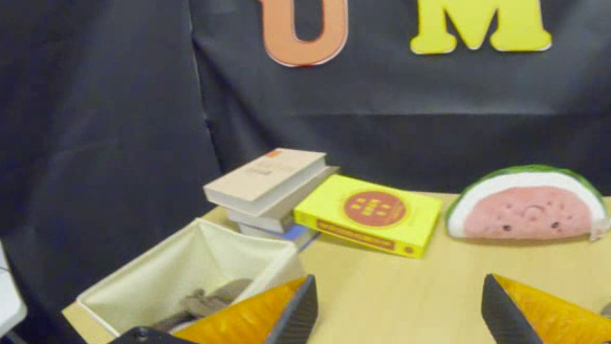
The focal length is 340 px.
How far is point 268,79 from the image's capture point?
1.028 m

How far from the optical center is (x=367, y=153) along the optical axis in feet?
3.133

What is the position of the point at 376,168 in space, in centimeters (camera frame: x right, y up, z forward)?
(20.4, 1.1, 95.9)

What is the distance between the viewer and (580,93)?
0.582 m

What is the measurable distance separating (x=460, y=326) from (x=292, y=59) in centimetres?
88.2

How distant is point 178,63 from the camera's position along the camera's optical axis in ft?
3.527

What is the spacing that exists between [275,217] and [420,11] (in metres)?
0.653

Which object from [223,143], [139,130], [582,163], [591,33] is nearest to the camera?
[591,33]

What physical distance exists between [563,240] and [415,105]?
1.738 ft

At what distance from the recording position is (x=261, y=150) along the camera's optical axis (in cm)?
117.4

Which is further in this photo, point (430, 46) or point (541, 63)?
point (430, 46)

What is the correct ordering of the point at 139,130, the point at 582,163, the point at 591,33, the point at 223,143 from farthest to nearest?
1. the point at 223,143
2. the point at 139,130
3. the point at 582,163
4. the point at 591,33

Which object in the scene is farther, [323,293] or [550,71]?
[550,71]

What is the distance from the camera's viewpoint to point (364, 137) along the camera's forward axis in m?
0.940

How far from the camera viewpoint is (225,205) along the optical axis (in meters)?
0.711

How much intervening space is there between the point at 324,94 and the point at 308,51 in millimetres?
152

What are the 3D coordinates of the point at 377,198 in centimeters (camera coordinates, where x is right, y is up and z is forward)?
(14.4, -6.3, 67.3)

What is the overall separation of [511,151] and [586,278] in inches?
18.43

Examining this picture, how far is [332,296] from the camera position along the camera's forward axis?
1.656 ft

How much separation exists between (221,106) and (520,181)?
100.2 centimetres

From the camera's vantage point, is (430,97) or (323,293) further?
(430,97)

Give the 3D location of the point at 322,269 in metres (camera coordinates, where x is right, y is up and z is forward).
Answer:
(0.020, -0.197, 0.581)

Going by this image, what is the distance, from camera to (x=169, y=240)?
492 millimetres
